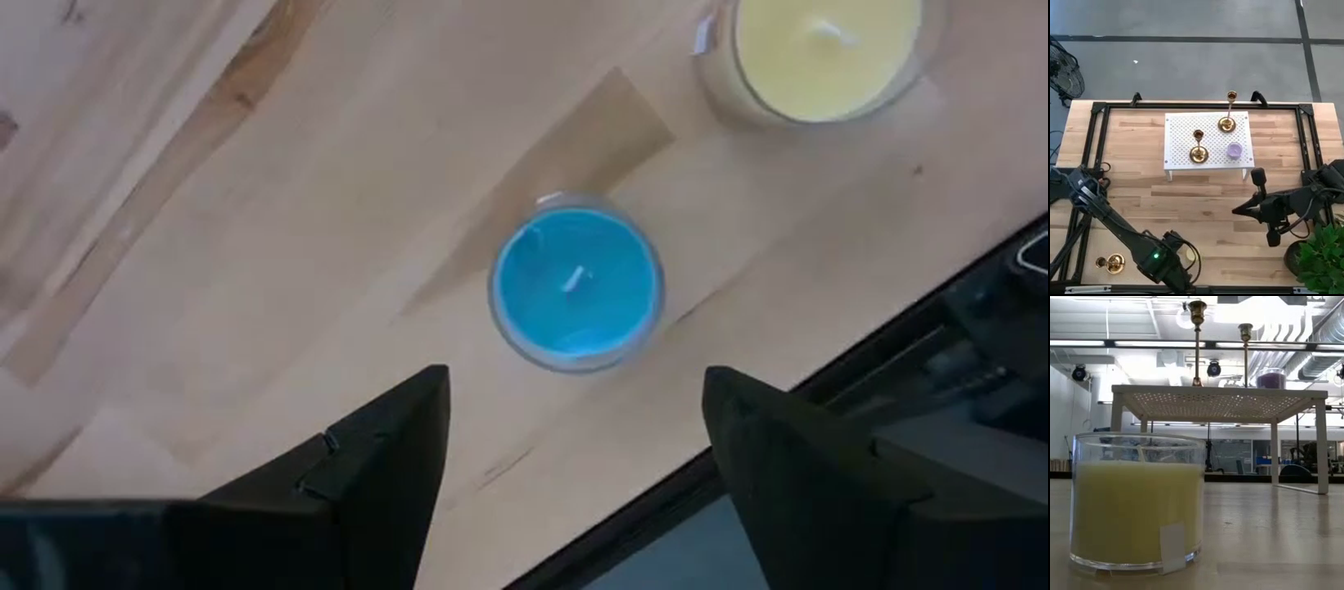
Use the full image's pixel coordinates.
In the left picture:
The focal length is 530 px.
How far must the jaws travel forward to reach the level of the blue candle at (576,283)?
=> 57 mm
